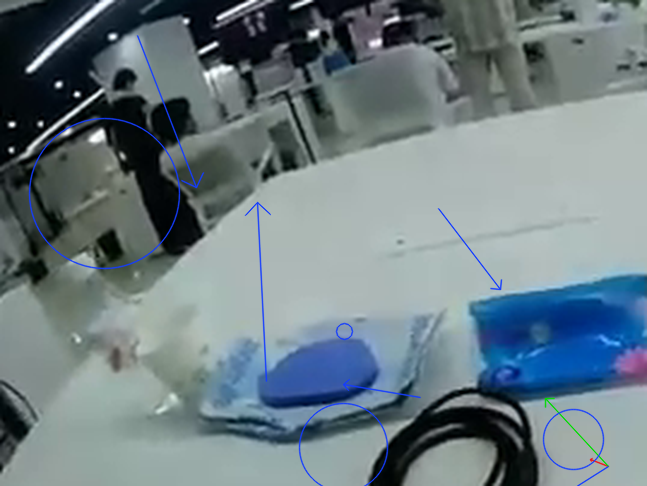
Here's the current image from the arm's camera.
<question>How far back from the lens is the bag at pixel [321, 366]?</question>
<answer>~42 cm</answer>
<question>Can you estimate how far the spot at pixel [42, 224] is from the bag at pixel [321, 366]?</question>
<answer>~609 cm</answer>
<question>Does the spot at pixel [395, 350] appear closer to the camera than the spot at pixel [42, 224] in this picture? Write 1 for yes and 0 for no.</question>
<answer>1</answer>
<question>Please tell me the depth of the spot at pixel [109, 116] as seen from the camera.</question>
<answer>~346 cm</answer>
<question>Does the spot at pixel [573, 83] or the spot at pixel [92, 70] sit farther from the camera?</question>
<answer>the spot at pixel [92, 70]</answer>
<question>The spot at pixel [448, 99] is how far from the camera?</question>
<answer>~241 cm</answer>
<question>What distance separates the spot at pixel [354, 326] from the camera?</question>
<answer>~45 cm</answer>
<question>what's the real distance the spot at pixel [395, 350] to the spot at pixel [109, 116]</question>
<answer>~364 cm</answer>
